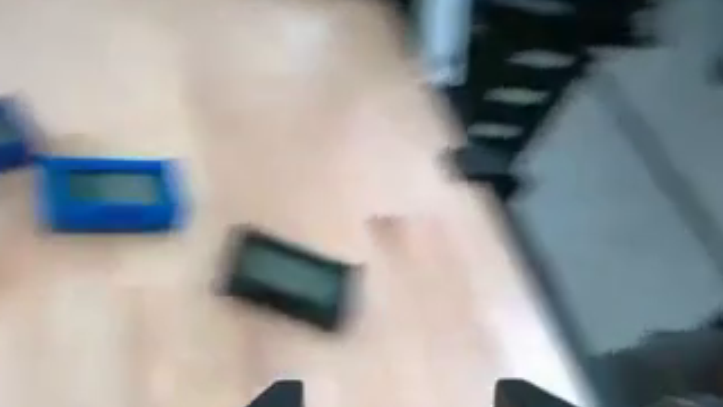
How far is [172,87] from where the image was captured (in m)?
0.43

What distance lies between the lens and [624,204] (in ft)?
7.31

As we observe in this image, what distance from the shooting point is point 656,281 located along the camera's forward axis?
2009mm

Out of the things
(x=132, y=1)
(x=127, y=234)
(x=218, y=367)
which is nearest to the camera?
(x=218, y=367)

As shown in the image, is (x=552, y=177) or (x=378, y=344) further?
(x=552, y=177)

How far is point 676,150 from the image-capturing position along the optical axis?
258.7 cm

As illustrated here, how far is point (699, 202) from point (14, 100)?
2.38 metres

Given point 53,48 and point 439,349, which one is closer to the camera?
point 439,349

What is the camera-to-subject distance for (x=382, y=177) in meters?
0.44

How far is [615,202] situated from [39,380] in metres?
2.14

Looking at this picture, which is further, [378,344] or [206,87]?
[206,87]

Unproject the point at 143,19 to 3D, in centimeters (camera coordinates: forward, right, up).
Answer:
(46.4, -13.7, 11.4)

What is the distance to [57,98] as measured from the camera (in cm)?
38.4

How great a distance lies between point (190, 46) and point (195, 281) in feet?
0.61

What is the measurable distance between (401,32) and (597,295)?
1.46 m

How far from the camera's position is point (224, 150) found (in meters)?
0.41

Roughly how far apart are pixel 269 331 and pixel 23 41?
219 millimetres

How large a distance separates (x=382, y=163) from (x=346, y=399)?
6.83 inches

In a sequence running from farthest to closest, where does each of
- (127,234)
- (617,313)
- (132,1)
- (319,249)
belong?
(617,313) → (132,1) → (319,249) → (127,234)

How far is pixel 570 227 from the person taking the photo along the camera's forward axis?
2.03 metres

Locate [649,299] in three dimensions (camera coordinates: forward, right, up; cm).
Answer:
(194.2, 75.6, -25.6)

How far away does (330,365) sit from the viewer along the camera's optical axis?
0.33 m

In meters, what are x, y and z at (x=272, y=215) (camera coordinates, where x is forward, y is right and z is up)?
(0.384, -0.047, -0.007)
